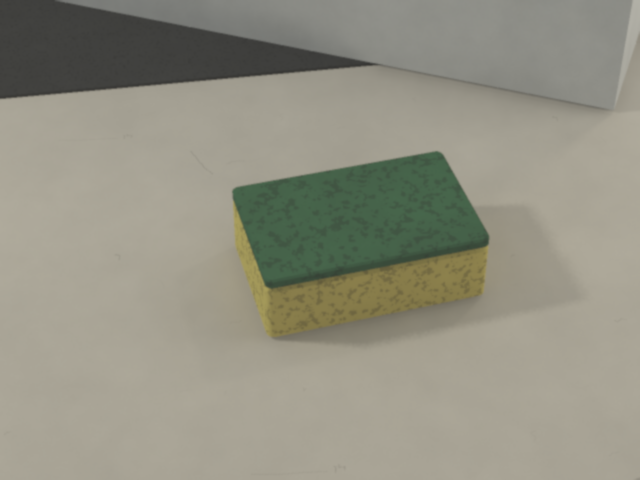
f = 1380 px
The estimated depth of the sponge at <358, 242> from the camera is 26.5 inches.
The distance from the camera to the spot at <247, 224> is 26.9 inches.
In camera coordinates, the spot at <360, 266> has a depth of 26.1 inches.
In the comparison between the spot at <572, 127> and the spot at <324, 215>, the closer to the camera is the spot at <324, 215>.
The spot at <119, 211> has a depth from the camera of 29.6 inches.
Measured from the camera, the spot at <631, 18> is 31.0 inches away.
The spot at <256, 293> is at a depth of 27.1 inches.
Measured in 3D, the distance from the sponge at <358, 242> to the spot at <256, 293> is 2.3 inches.
